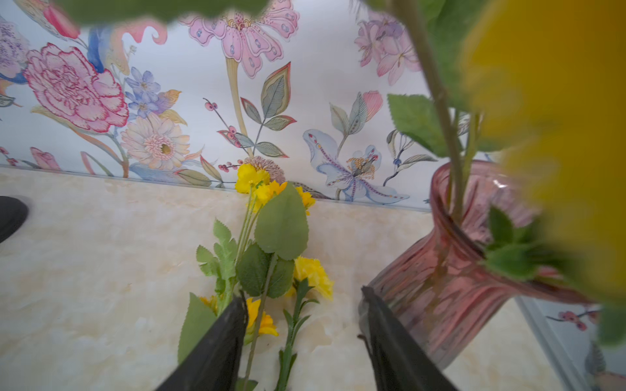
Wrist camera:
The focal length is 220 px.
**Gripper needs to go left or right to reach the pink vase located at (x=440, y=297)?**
right

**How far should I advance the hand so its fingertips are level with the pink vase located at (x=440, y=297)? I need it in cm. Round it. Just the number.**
6

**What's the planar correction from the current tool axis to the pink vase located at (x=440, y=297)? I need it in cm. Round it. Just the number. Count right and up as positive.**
(11, -7)

